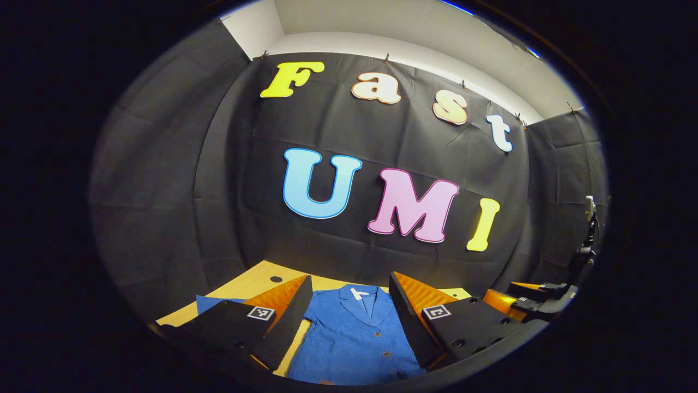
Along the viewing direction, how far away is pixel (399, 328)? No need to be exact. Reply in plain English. From where the picture was taken, pixel (399, 328) is about 43 cm away.
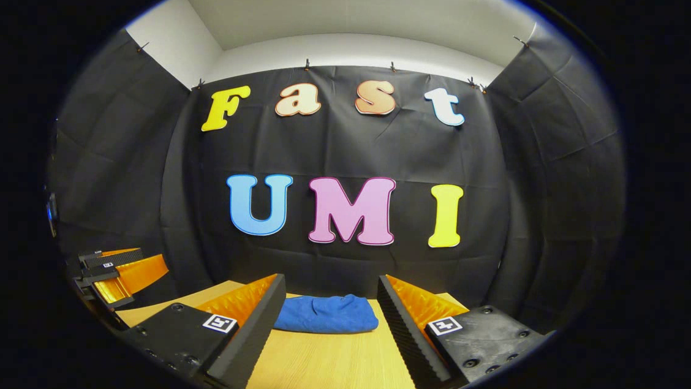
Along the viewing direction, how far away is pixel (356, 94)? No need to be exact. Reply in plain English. From where the picture was taken, pixel (356, 94) is about 86 cm away.
